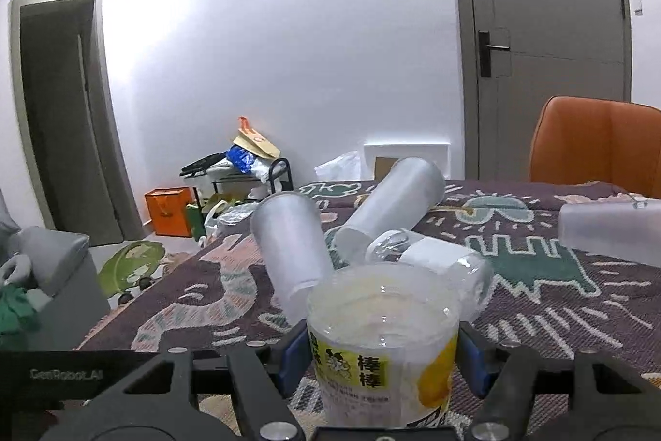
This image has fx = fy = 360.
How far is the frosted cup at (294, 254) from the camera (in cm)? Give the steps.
Real span ~ 6.3 cm
Edge pixels: (265, 266), (325, 243)
Apparent span = sqrt((325 - 265)**2 + (266 - 243)**2) = 64 px
Distance from the camera = focal length * real span / apparent span = 360 * 6.3 / 64 = 35.4 cm
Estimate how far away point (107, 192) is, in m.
2.196
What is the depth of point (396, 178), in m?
0.458
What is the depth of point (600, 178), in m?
0.774
